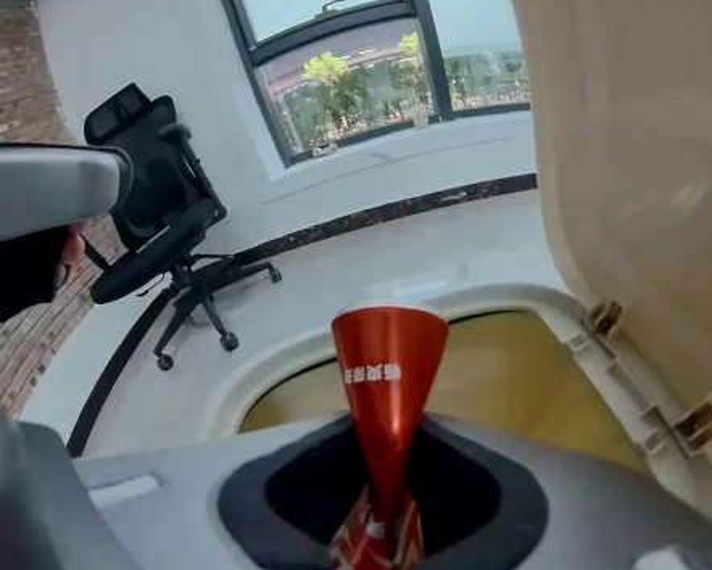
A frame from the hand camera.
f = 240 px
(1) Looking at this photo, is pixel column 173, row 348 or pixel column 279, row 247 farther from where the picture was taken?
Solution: Pixel column 279, row 247.
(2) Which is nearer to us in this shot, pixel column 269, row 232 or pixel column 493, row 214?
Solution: Pixel column 493, row 214.
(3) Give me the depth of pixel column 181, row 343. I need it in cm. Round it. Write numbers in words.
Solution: One hundred one centimetres.
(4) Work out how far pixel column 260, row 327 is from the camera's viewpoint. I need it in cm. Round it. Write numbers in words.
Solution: Ninety-one centimetres.
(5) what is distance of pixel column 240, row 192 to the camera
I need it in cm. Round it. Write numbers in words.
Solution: One hundred nineteen centimetres.
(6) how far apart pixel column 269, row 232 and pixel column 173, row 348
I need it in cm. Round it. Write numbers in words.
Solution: Seventy-six centimetres.
